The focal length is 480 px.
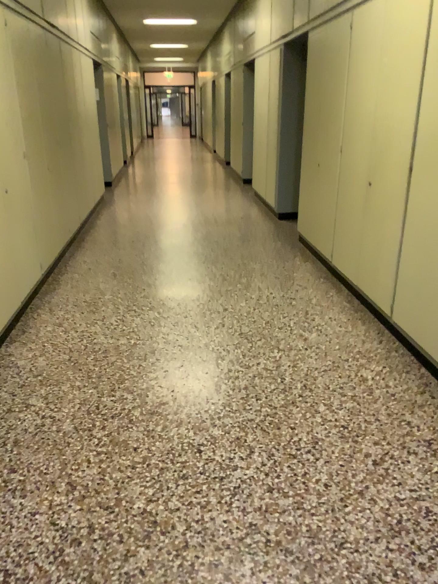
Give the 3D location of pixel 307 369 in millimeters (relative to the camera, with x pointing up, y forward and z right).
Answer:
(-502, 2877, 537)

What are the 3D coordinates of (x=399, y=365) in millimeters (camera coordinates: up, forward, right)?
(-479, 2904, 1092)

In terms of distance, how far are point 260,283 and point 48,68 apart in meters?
2.88

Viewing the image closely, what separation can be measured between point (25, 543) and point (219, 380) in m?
1.30

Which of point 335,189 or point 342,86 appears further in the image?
point 335,189

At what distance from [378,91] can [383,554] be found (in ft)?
9.07

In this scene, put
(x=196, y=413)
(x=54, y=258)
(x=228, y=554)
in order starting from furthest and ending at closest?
(x=54, y=258) > (x=196, y=413) > (x=228, y=554)

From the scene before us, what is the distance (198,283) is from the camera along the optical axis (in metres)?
4.28

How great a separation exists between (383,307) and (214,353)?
4.05 feet

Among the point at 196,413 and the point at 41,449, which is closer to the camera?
the point at 41,449

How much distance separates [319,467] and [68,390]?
4.70 ft

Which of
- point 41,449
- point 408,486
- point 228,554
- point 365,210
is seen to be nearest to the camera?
point 228,554

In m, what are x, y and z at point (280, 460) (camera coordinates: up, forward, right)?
(-0.78, 2.15, 0.28)

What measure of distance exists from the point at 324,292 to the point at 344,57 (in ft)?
6.17

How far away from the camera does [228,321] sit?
3.52m

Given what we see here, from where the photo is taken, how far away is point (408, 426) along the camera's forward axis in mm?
2352

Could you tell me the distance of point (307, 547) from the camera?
68.3 inches

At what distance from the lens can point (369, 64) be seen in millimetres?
3350

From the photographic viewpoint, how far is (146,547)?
174 cm

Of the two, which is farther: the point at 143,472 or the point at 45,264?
the point at 45,264

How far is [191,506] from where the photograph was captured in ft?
6.28

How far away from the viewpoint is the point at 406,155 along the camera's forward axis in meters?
2.91

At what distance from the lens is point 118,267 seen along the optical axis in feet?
15.4
